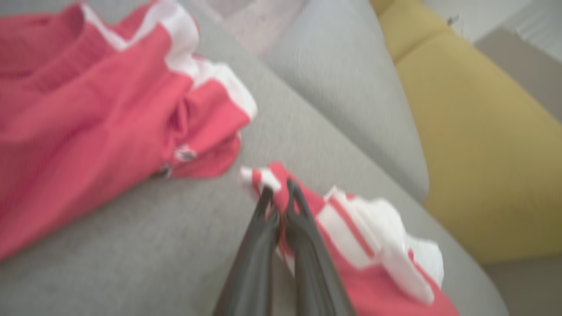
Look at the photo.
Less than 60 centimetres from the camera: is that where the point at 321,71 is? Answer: Yes
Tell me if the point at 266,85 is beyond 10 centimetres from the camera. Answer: Yes
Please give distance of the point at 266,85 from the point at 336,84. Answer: Around 27.1 centimetres.
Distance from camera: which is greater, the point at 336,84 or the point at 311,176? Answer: The point at 336,84 is the farther one.
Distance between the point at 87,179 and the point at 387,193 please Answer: Close to 34.0 centimetres.
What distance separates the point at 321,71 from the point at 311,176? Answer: My estimate is 33.3 centimetres.
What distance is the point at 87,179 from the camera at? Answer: Roughly 8.6 centimetres.
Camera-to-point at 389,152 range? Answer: Roughly 52.1 centimetres.
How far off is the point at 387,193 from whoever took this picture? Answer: The depth is 32.3 centimetres.
